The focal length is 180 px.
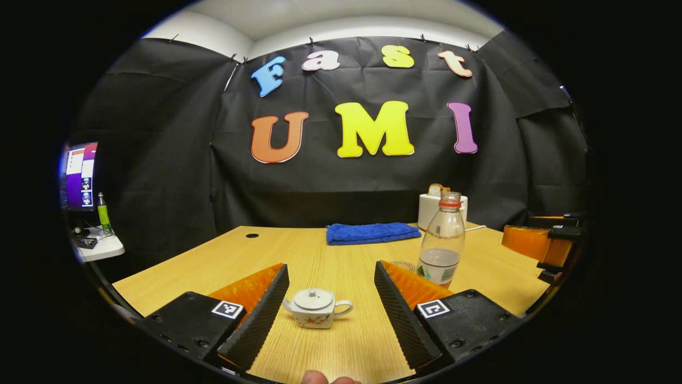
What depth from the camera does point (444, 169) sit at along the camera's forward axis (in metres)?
0.676

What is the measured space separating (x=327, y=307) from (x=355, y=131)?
0.739 metres

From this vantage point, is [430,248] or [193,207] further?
[193,207]

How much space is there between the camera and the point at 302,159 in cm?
77.5

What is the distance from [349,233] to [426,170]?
0.437 meters

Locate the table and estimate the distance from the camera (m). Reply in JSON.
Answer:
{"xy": [336, 256], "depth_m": 0.458}

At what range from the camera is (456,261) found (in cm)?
17.3

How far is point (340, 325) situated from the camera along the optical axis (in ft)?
0.608

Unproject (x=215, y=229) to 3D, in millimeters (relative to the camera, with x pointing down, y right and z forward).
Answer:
(231, -680, 777)

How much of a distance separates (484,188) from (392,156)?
494mm

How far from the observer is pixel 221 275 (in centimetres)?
29.1

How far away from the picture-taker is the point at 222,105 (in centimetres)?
78.6

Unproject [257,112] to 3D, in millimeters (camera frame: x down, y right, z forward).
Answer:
(-495, -452, 811)

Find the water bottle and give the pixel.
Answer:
(442, 239)

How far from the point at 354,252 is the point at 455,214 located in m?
0.352

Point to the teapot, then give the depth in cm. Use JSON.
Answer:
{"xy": [316, 307], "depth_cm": 16.4}

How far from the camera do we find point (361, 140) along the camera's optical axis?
0.741m

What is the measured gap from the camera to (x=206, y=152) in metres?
0.745

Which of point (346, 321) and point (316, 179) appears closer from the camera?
point (346, 321)

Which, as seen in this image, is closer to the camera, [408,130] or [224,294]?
[224,294]
